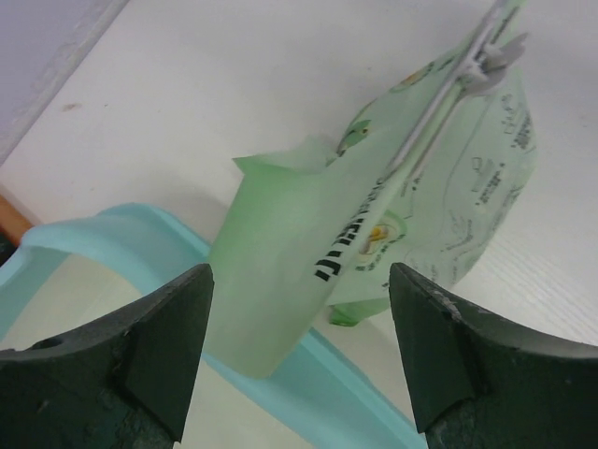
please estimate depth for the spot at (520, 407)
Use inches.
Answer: 2.4 in
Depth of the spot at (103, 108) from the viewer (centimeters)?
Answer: 47.7 cm
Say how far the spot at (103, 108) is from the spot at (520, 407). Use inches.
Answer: 21.5 in
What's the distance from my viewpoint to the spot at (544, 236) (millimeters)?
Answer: 337 mm
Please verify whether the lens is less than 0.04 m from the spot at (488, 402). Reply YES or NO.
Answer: NO
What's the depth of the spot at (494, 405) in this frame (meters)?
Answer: 0.068 m
